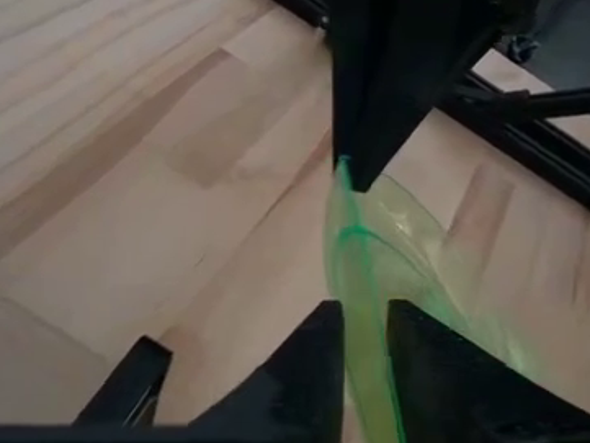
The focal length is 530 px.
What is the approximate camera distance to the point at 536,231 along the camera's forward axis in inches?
20.75

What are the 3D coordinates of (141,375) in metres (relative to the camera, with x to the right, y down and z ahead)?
(-0.044, 0.044, 0.153)

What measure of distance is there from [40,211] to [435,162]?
1.187ft

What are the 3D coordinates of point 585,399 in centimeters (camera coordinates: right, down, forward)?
(24.6, 15.1, 42.8)

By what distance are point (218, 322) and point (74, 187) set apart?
0.469 feet

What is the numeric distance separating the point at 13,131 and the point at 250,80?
0.695ft

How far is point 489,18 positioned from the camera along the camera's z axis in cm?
14.8

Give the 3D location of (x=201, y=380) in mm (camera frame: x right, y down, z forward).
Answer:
(-59, 102, 339)

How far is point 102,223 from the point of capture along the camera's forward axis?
37.8 centimetres

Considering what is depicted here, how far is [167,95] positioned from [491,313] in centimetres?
33.8

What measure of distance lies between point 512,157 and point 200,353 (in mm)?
417

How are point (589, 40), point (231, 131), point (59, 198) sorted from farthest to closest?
point (589, 40) → point (231, 131) → point (59, 198)

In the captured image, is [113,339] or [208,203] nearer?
[113,339]

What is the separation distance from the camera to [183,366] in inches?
13.39

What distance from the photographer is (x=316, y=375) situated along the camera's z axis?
72mm

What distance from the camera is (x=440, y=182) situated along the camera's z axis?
520 mm

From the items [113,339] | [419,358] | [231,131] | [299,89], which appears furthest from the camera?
[299,89]

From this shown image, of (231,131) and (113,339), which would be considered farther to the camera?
(231,131)

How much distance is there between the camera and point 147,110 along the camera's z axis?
45.1 cm

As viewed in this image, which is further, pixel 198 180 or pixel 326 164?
pixel 326 164

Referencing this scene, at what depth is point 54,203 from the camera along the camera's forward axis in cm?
37.5

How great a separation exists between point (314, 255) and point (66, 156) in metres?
0.20

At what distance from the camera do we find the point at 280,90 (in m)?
0.52
